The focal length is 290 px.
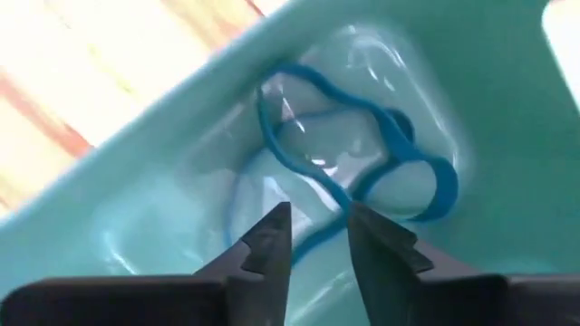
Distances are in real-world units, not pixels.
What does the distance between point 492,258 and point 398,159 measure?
0.267 ft

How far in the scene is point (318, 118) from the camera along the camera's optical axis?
18.8 cm

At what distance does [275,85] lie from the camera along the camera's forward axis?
18.1 centimetres

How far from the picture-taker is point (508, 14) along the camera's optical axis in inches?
4.98

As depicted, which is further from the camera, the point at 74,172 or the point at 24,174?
the point at 24,174

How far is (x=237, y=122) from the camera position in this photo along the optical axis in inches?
7.23

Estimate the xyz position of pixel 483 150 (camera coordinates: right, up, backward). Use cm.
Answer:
(12.2, 0.8, -19.0)

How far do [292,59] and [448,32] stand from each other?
0.088 metres

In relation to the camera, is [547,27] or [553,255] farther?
[553,255]

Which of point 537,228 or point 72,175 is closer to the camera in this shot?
point 72,175

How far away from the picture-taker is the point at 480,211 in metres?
0.192

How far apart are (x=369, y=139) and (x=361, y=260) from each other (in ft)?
0.393

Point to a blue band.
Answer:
(362, 154)

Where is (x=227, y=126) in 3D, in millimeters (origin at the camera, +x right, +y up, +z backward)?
(-42, 23, -183)

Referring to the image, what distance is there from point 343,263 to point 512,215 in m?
0.110

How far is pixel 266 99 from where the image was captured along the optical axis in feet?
0.599

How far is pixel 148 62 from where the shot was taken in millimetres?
172

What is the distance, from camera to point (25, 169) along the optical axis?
175 millimetres
